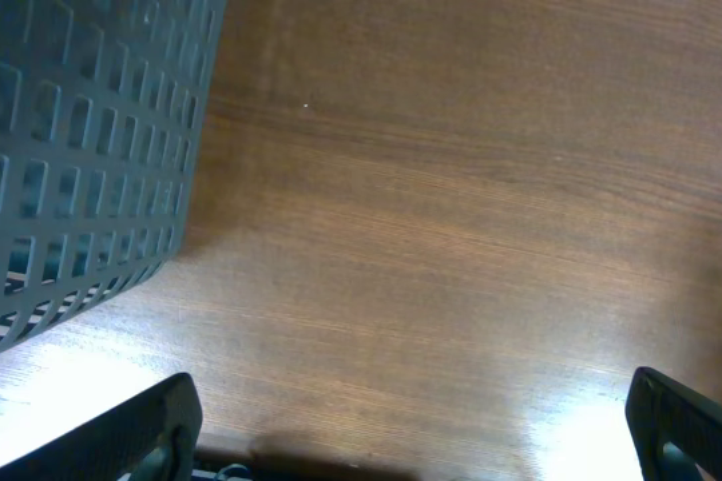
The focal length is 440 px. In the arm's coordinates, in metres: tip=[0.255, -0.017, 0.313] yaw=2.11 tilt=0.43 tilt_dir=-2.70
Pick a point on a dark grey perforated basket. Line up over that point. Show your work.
Dark grey perforated basket: at (80, 159)
Where the gripper would land: (402, 267)
Gap right in the picture ≈ -0.174 m
Gap up in the picture ≈ 0.073 m
Picture right, in the arm's axes = (cos(yaw), sin(yaw)) = (cos(2.11), sin(2.11)) = (-0.513, 0.858)
Picture up, in the arm's axes = (-sin(yaw), cos(yaw)) = (-0.858, -0.513)
Move = gap right × picture right + gap up × picture up = -0.174 × (-0.513, 0.858) + 0.073 × (-0.858, -0.513) = (0.027, -0.187) m
Target = tip + move = (0.255, -0.017) + (0.027, -0.187) = (0.282, -0.204) m
Length of the move = √(0.027² + (-0.187)²) = 0.189 m
Lined up to begin with (within 0.02 m)? 0.189 ≥ 0.02, so no
